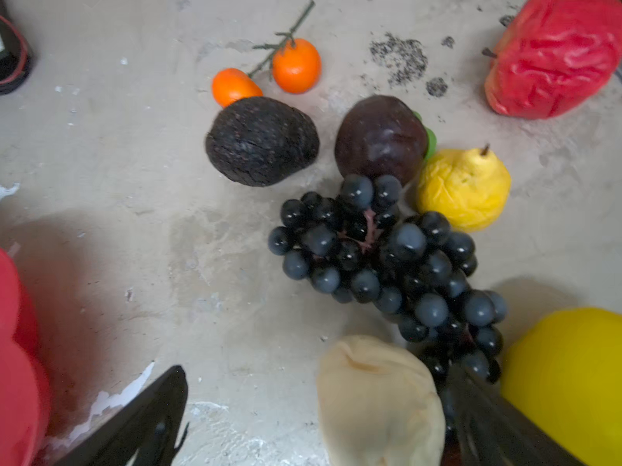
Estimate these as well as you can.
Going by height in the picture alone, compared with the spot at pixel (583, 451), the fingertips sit higher.
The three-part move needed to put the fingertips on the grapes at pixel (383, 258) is 40 mm right, 7 mm up and 65 mm forward.
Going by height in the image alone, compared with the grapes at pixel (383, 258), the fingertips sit lower.
